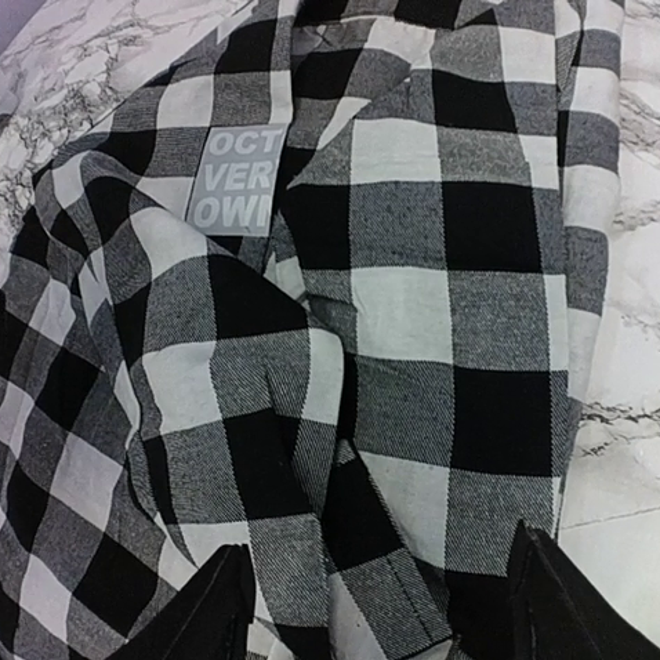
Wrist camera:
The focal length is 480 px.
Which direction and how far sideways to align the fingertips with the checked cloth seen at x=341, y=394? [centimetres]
1.0 centimetres to the left
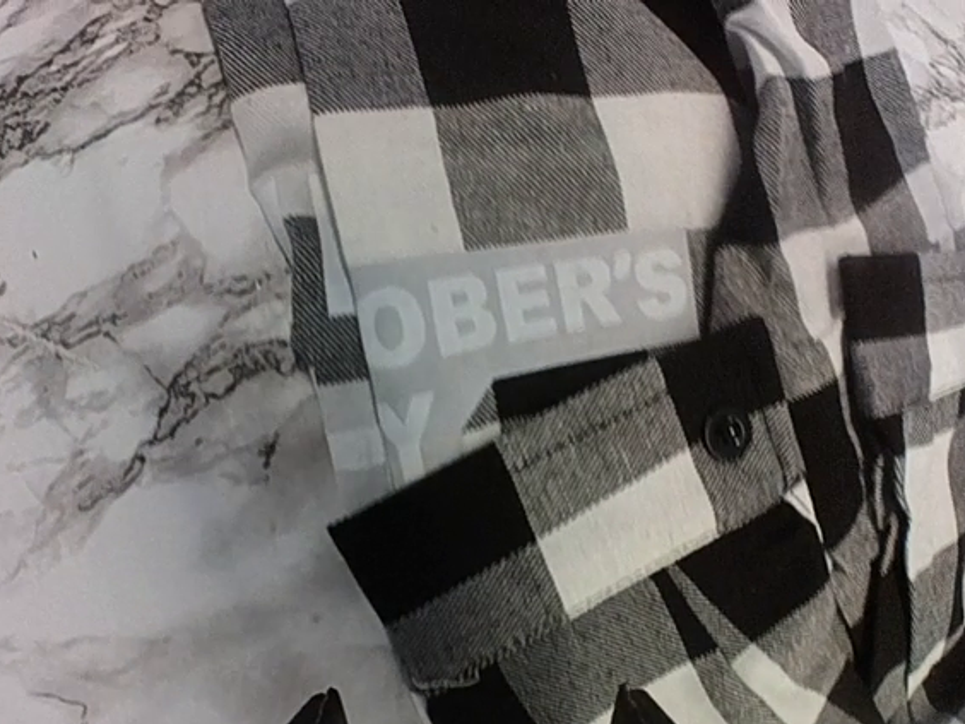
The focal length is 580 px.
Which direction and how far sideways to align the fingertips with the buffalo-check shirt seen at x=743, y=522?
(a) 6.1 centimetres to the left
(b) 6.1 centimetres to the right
(b)
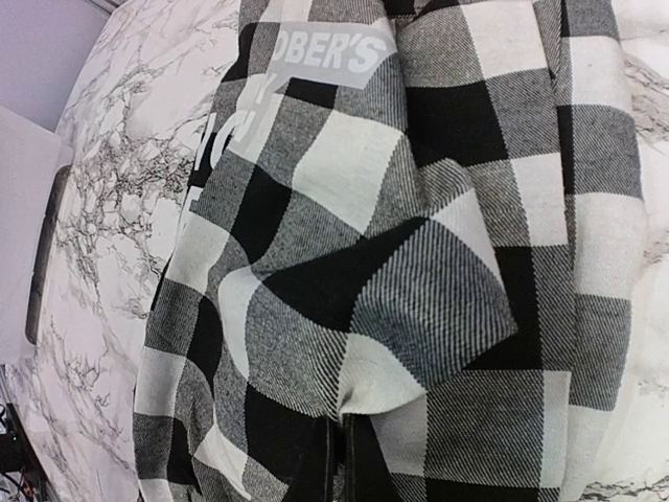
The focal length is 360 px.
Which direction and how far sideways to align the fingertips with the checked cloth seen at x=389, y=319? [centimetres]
1.5 centimetres to the right
